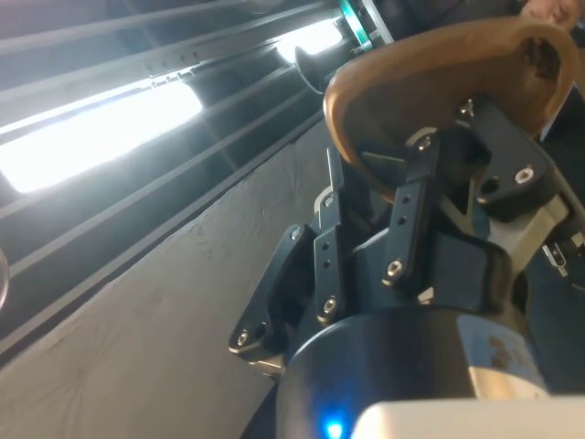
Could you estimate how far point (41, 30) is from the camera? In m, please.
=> 2.124 m
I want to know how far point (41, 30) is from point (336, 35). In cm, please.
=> 246.6 cm
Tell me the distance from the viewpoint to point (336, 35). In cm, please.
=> 412.6 cm
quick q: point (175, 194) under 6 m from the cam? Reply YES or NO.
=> YES
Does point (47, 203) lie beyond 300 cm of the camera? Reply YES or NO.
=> NO
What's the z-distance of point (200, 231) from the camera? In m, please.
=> 2.321 m
